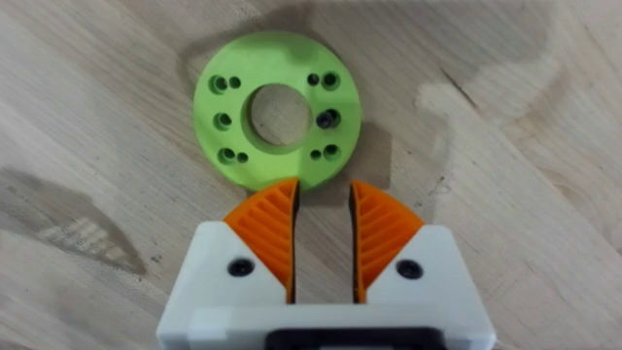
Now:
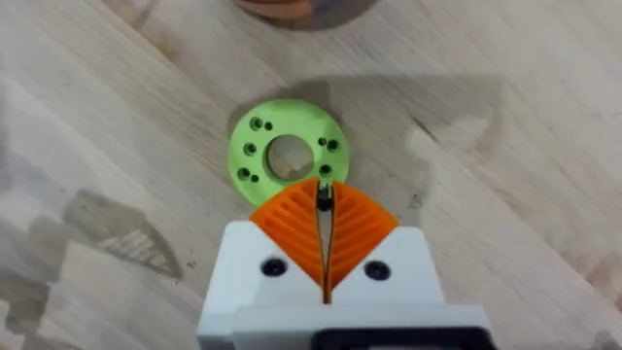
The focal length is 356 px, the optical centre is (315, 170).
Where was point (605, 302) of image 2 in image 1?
out of view
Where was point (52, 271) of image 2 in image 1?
out of view
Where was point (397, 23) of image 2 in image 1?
out of view
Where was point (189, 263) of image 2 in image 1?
[153, 257]
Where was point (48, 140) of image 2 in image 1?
out of view
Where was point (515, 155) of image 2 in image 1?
[579, 126]
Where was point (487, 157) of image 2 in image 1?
[541, 128]
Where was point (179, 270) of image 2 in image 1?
[141, 265]
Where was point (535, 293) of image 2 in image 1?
[579, 294]
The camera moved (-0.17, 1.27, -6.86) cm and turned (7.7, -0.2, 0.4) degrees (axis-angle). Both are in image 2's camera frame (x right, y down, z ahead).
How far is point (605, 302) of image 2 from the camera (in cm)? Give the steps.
In image 1: out of view, so can't triangulate
Depth ≈ 30.0 cm
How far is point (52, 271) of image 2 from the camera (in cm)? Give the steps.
In image 1: out of view, so can't triangulate
Depth ≈ 30.0 cm
